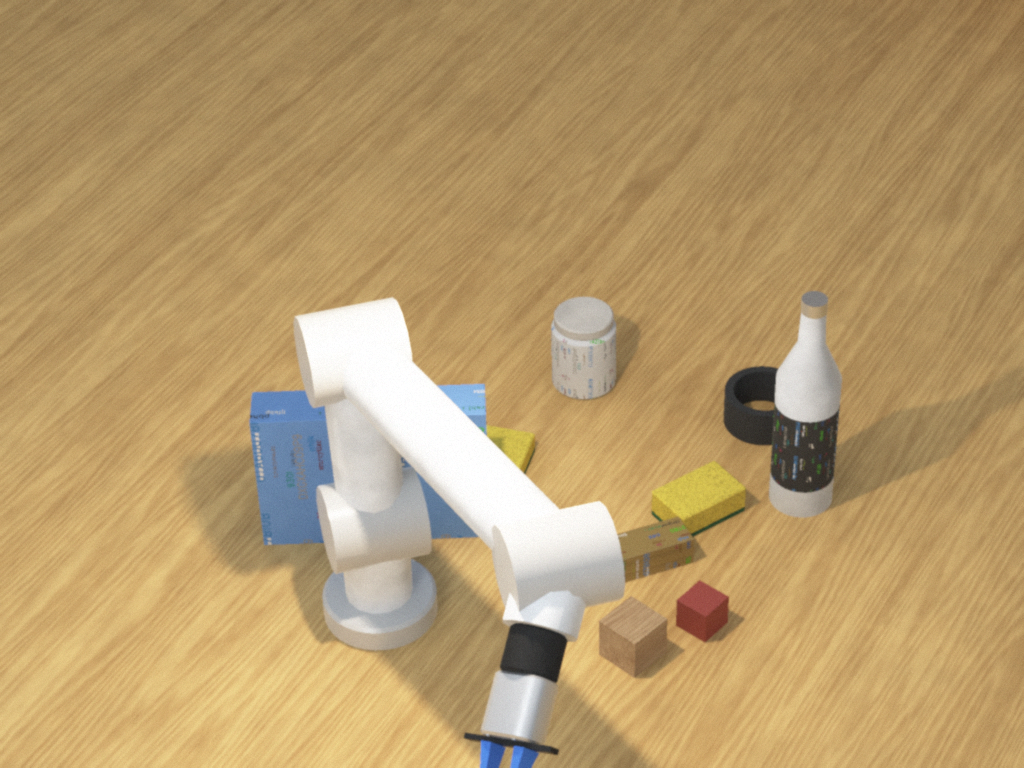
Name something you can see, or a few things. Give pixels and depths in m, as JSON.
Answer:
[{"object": "cube", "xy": [632, 636], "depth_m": 2.633}]

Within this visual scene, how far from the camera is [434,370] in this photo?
10.131 feet

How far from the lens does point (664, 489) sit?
9.328ft

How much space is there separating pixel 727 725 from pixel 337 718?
0.428 metres

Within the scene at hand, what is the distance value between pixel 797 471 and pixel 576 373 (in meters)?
0.340

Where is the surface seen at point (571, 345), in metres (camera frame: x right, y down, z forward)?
(0.074, -0.048, 2.976)

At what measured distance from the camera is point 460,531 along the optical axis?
2.834m

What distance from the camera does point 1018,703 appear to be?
103.01 inches

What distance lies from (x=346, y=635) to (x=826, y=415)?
609 mm

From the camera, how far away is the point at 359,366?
2.495m

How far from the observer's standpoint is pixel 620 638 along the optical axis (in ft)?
8.659

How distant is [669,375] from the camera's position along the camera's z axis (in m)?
3.069

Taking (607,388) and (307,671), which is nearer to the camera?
(307,671)

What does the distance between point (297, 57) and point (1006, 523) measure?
142.4cm

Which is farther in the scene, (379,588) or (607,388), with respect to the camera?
(607,388)

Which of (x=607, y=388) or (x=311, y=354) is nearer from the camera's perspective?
(x=311, y=354)

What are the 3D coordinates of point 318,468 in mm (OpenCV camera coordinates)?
(-225, 98, 2764)

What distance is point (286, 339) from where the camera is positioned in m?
3.145
